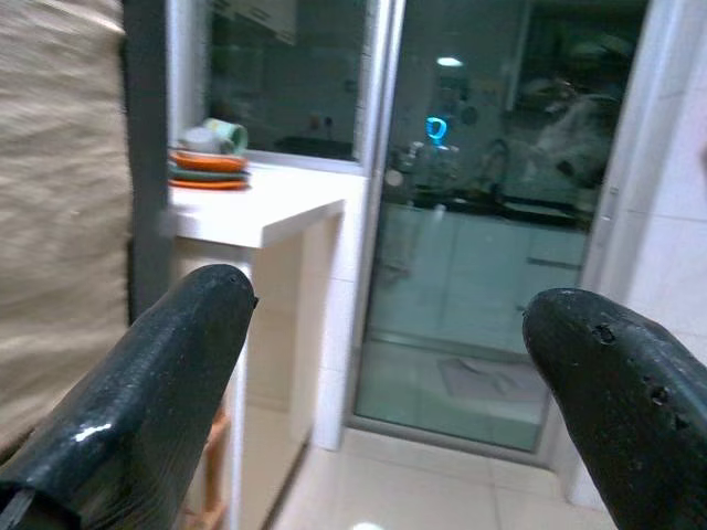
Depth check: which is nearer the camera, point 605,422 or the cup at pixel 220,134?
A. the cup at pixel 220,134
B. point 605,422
B.
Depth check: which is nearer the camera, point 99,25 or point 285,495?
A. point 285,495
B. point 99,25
B.
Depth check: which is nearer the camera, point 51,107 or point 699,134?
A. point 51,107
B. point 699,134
A.
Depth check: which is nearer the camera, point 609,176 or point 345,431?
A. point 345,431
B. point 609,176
B.
